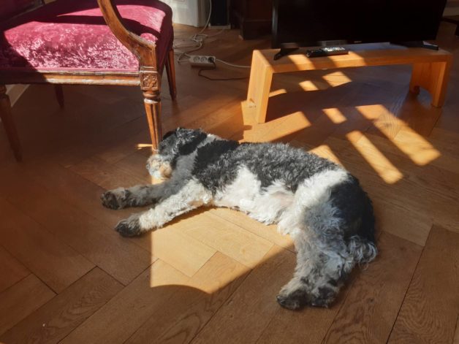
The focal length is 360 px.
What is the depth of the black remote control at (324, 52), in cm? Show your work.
Edge pixels: (305, 54), (347, 49)
True size across the view ≈ 23.5 cm
Size in pixels = √((347 − 305)² + (54 − 49)²) = 42 px
Depth = focal length × true size ÷ size in pixels = 360 × 23.5 ÷ 42 = 201.4 cm
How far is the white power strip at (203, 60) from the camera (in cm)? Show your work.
Edge pixels: (188, 60), (215, 61)
True size across the view ≈ 19.7 cm
Size in pixels = √((215 − 188)² + (61 − 60)²) = 27 px
Depth = focal length × true size ÷ size in pixels = 360 × 19.7 ÷ 27 = 262.7 cm
